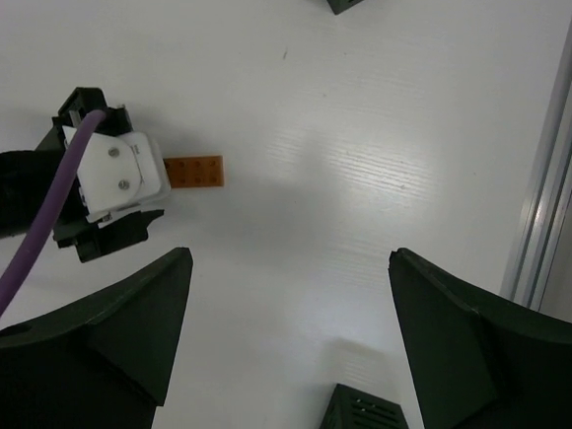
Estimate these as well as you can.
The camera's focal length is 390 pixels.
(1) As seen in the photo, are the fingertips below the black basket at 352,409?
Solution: no
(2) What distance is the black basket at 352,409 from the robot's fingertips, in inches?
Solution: 12.2 inches
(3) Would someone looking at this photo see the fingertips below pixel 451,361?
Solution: no
